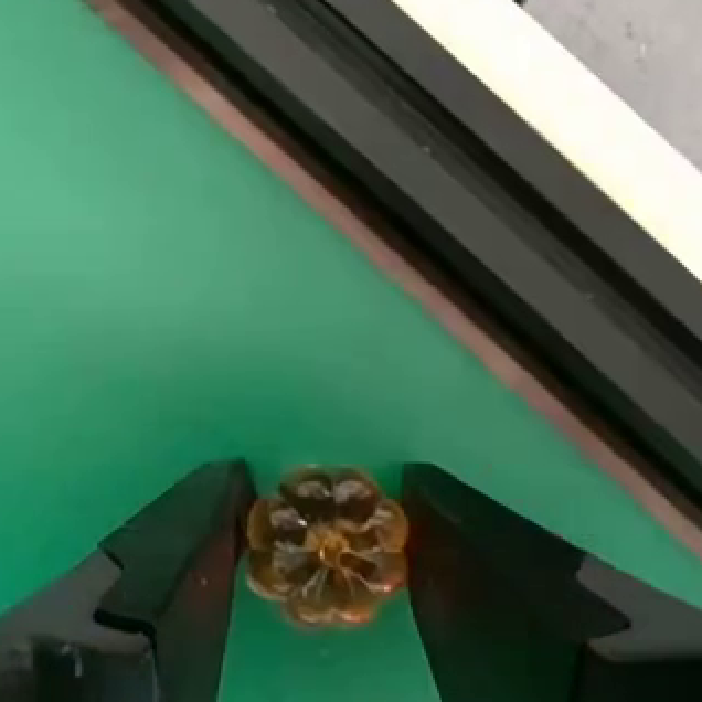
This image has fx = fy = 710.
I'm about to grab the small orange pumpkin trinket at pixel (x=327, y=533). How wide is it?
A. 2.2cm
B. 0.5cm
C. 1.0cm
A
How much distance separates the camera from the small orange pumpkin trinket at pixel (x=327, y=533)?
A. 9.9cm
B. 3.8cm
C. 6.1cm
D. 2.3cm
A
